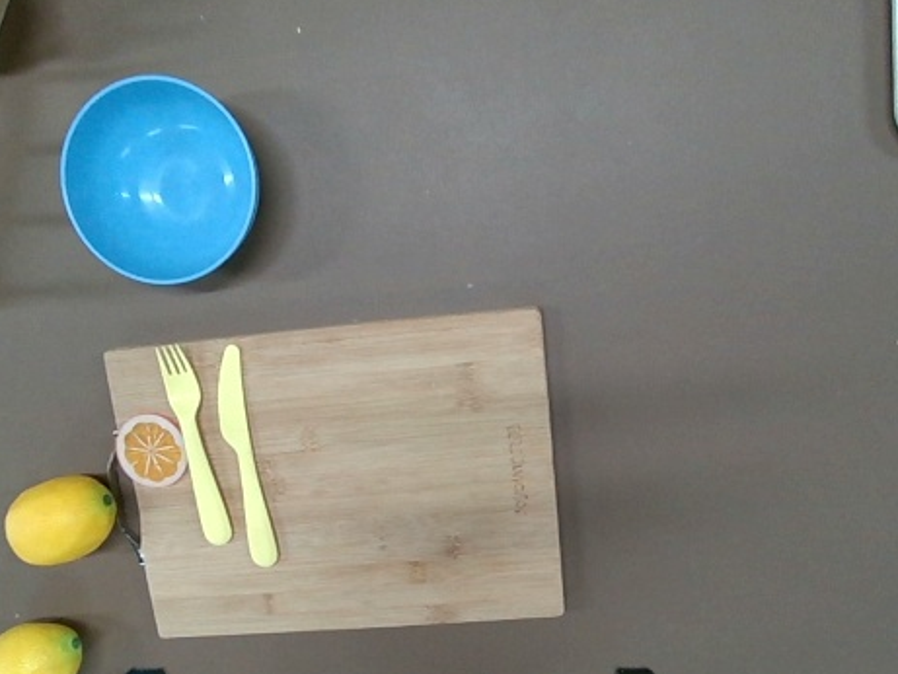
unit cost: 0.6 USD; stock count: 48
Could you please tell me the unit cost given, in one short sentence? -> The unit cost is 0.6 USD.
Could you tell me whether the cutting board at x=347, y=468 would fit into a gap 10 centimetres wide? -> No
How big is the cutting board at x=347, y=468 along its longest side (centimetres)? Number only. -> 34.0
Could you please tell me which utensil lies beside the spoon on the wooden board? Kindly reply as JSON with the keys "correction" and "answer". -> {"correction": "There is no spoon on the board; the two utensils there are a fork and a knife.", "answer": "The fork and the knife lie beside each other."}
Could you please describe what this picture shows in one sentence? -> A round bowl, a wooden cutting board with a fork, a knife and a citrus slice on it, and two lemon-like fruits are laid out on a plain brownish-grey surface.
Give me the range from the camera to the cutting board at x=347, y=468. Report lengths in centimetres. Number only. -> 57.6
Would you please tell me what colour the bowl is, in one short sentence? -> The bowl is blue.
